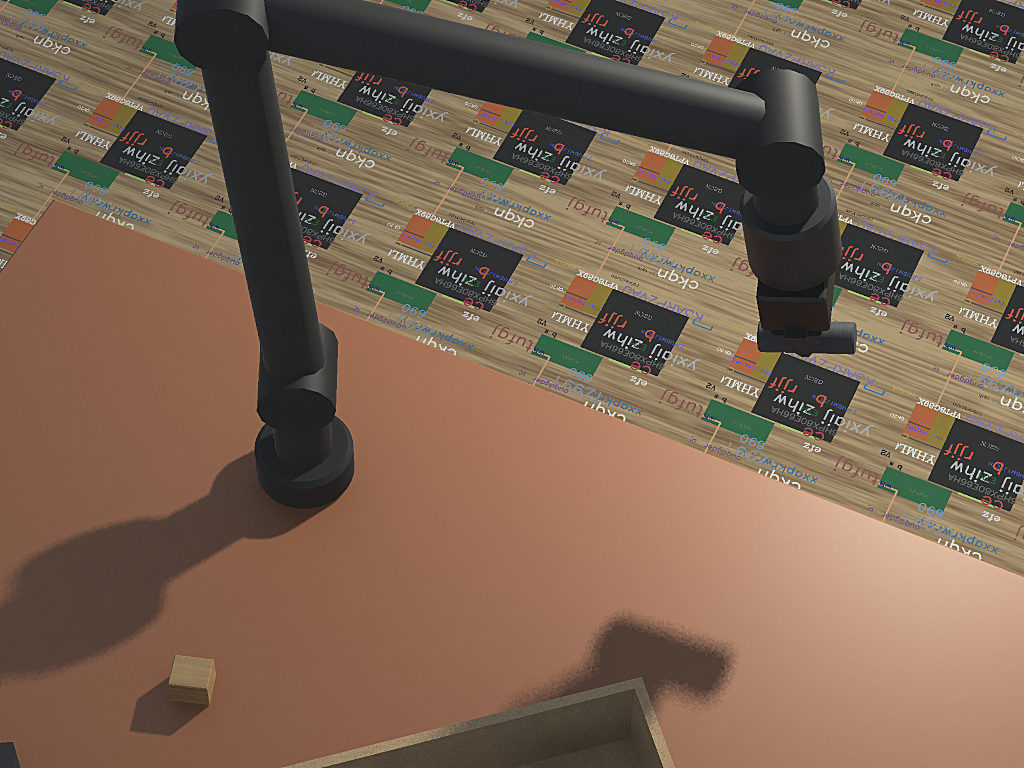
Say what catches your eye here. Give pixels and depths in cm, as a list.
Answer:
- block (192, 679): 192.6 cm

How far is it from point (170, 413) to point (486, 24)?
1.34 metres

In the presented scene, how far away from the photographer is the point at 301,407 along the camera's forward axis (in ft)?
6.36

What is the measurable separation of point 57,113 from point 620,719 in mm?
1573

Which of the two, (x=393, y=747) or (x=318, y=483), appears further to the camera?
(x=318, y=483)

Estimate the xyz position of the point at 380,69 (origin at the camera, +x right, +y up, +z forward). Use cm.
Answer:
(-8.1, 19.4, 166.0)

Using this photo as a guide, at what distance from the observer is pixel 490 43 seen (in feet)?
5.48

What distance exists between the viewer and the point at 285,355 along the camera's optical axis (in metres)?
1.90

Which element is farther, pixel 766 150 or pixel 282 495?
pixel 282 495

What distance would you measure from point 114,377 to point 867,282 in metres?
1.23

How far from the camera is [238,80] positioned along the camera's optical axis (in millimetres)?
1670

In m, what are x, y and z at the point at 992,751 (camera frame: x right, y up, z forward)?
(0.344, -0.263, 1.928)

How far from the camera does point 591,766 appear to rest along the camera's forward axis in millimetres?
1913

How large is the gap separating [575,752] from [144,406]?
0.45 meters

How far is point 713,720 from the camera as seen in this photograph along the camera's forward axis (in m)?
1.94

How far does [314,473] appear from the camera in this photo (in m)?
2.02

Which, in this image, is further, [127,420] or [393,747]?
[127,420]

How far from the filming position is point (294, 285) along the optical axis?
1.84 m
